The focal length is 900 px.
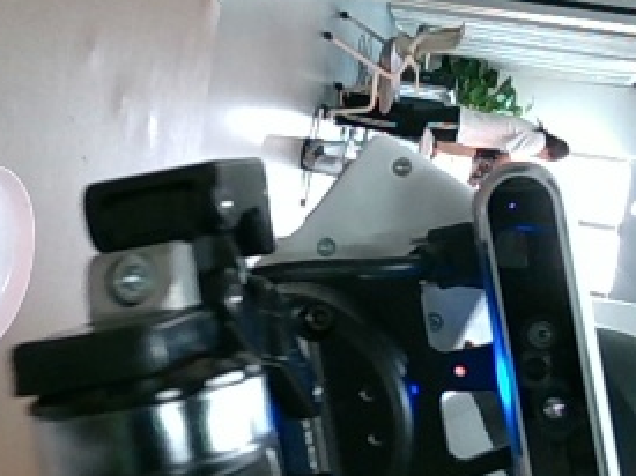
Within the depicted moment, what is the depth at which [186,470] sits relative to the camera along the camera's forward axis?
0.139 meters

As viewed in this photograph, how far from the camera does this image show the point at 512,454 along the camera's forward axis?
0.230m

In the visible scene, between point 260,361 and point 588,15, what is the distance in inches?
47.37

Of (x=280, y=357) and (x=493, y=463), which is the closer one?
(x=280, y=357)

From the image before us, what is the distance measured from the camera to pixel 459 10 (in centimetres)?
135.3

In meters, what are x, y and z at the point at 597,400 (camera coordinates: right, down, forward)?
(0.066, 0.038, 0.211)

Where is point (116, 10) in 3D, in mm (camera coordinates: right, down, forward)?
(-245, -277, 1084)

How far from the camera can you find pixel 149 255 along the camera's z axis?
16.8cm

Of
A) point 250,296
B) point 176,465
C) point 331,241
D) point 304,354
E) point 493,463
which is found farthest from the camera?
point 331,241

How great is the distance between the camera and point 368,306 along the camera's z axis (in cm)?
23.9

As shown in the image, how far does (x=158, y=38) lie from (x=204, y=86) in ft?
0.729

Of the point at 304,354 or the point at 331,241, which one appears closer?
the point at 304,354

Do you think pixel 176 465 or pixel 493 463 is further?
pixel 493 463

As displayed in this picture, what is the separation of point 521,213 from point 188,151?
1238 millimetres

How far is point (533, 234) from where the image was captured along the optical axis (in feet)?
0.702

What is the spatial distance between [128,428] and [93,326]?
0.027m

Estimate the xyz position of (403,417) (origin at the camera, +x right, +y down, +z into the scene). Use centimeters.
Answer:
(2.1, 4.5, 22.6)

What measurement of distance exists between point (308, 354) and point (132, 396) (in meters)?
0.089

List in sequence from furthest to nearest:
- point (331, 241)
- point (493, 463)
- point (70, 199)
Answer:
1. point (70, 199)
2. point (331, 241)
3. point (493, 463)

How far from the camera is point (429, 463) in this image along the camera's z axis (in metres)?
0.234

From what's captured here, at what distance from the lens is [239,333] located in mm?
165

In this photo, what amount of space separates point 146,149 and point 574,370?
109.4 cm

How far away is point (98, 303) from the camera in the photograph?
0.538ft
